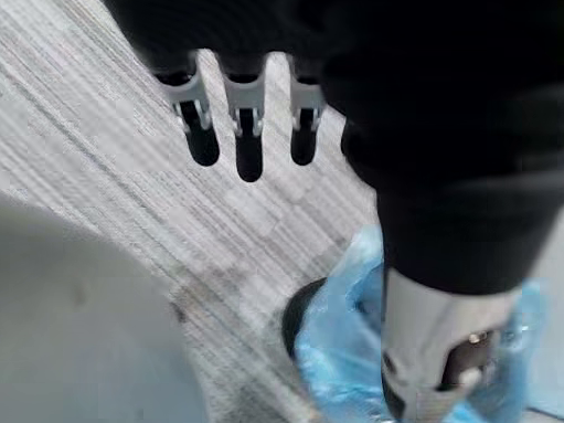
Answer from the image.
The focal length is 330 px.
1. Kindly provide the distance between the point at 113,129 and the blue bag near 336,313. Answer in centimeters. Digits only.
47.3
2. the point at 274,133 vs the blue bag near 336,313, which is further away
point at 274,133
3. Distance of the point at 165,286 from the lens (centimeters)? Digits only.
52.1
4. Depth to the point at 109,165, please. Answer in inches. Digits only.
21.5
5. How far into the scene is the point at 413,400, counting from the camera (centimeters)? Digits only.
8.6
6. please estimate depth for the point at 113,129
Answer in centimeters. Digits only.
56.3
